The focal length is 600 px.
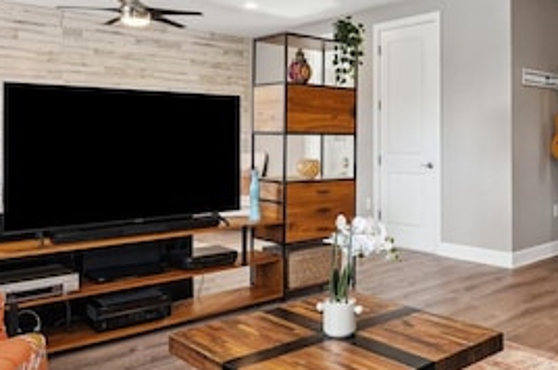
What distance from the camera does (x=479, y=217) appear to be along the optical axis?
16.9ft

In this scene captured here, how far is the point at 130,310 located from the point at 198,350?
151 cm

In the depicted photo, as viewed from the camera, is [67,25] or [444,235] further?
[67,25]

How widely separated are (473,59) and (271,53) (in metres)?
2.57

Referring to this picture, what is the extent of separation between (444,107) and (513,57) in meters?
0.86

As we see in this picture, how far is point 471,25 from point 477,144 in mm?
1082

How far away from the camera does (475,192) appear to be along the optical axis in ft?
17.0

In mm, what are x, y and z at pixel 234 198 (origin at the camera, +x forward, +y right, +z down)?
(4090, -257, 77)

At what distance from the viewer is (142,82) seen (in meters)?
7.30

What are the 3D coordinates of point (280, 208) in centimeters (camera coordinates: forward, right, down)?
(426, 4, 16)

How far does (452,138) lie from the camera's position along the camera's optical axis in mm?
5392

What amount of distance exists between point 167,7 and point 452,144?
3.25 metres

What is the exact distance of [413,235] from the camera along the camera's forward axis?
5820mm

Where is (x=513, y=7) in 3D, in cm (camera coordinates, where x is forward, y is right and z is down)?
(479, 203, -154)

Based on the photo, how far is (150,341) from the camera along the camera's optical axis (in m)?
3.53

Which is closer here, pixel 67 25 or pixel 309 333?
pixel 309 333

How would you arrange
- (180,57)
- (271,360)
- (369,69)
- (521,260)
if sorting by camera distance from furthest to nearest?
(180,57) > (369,69) > (521,260) > (271,360)

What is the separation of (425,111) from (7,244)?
12.1 ft

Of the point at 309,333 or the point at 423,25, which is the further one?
the point at 423,25

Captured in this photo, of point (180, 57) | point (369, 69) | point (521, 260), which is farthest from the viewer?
point (180, 57)

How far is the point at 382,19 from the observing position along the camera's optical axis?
5.95 m

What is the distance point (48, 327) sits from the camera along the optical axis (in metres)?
3.69

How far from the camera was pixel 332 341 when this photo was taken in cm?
220
